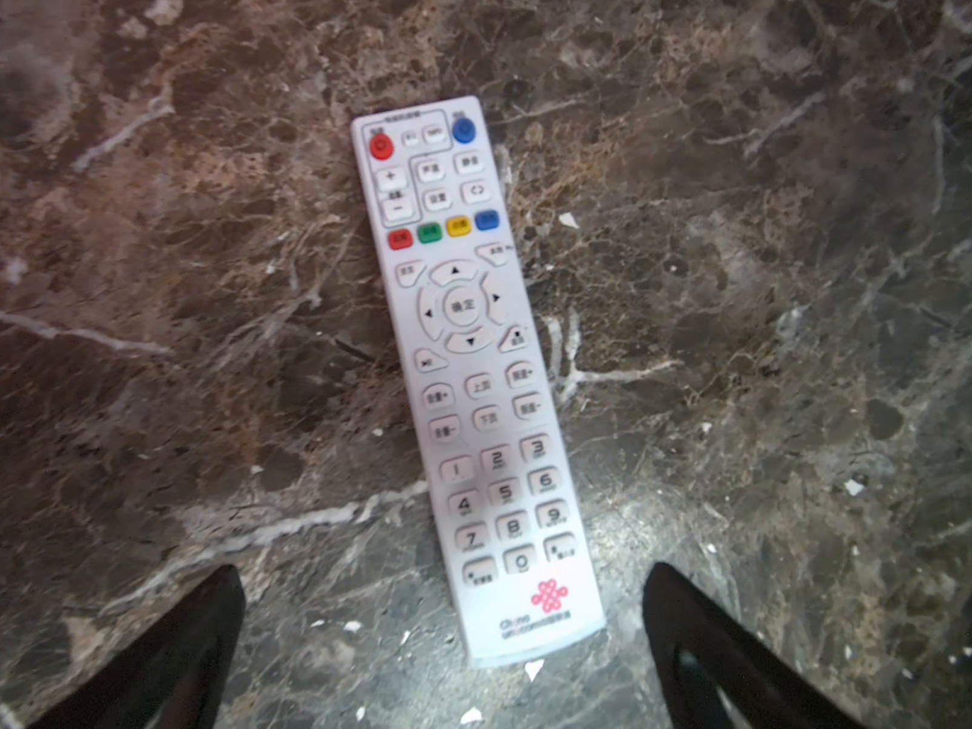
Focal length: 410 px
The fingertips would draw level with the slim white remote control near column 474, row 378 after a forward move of 0.06 m.
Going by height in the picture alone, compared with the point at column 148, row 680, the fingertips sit higher.
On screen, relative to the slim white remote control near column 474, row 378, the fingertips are lower.
